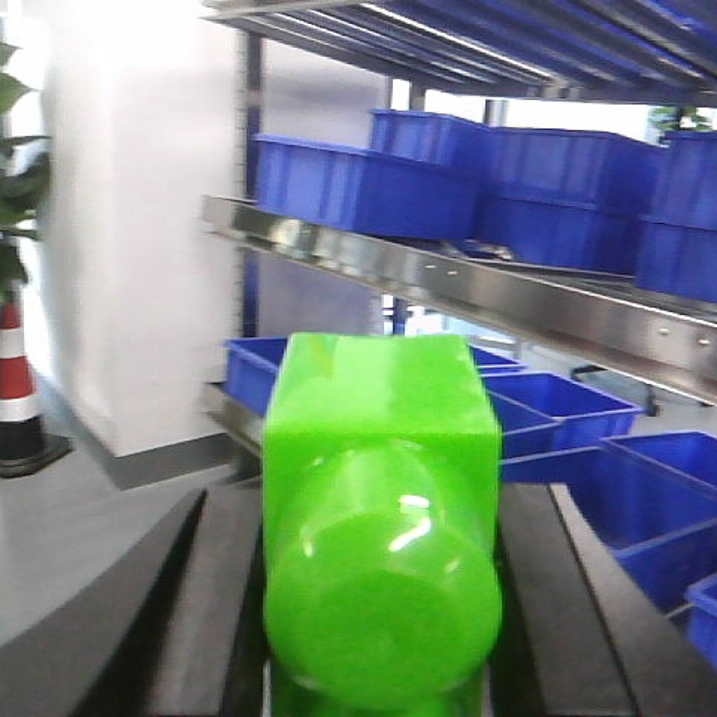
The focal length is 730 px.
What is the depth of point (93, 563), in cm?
176.9
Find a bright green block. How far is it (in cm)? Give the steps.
Position in the image: (381, 435)
Opposite edges: (263, 524), (496, 524)
Size in the image = 496 - 263 = 233 px
Actual size ~ 2.9 cm
Distance from the camera = focal length * actual size / size in the image = 730 * 2.9 / 233 = 9.1 cm
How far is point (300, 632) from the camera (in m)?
0.082
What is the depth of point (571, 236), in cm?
162.1
